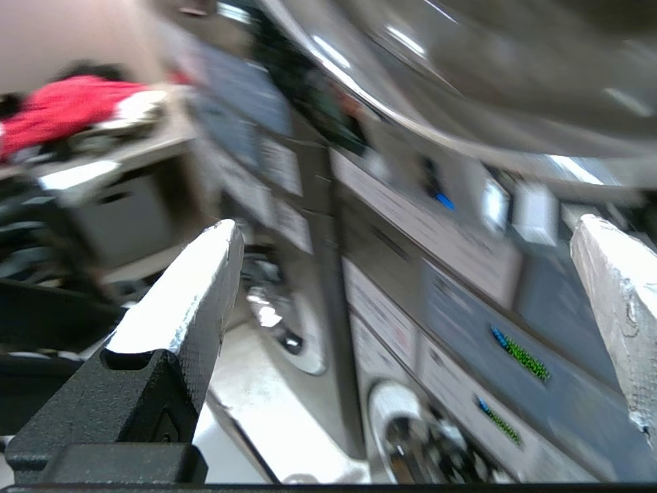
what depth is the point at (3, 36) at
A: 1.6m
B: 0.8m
A: 1.6m
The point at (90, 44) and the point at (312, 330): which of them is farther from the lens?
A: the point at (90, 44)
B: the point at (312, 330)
A: the point at (90, 44)
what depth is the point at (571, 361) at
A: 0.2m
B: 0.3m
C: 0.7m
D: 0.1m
B: 0.3m
